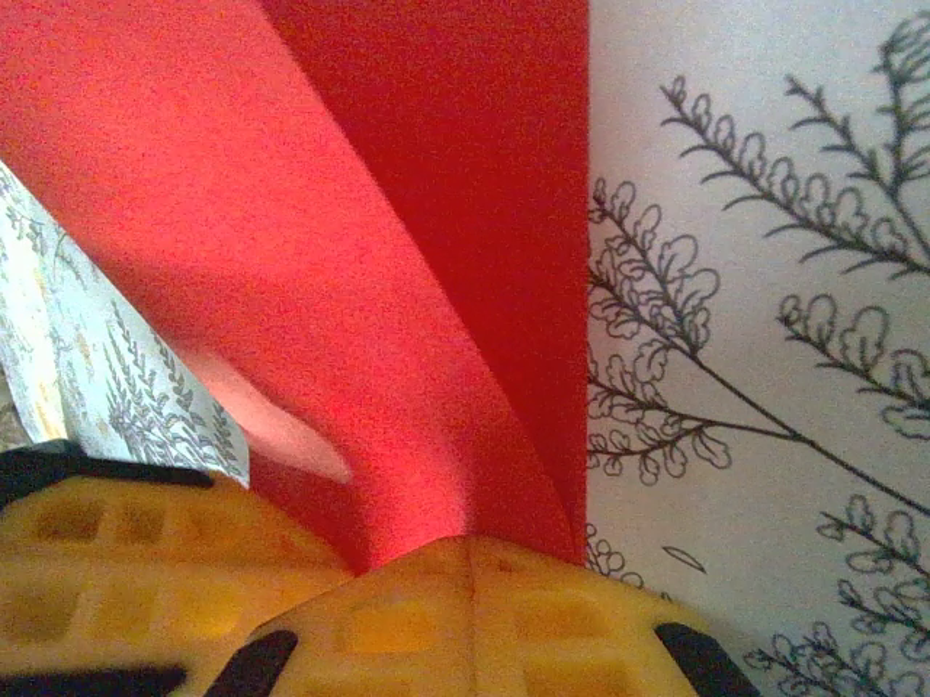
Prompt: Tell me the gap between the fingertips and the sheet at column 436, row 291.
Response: 0.048 meters from the fingertips.

